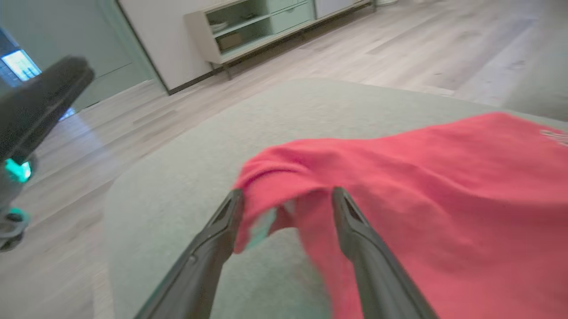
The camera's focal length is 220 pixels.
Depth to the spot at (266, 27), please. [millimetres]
approx. 1829 mm
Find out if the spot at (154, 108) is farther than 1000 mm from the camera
yes
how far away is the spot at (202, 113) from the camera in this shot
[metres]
approx. 1.435 m
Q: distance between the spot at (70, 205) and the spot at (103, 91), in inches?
approx. 73.9 in
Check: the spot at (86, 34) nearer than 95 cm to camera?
no
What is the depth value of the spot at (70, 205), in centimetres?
approx. 104.9 cm
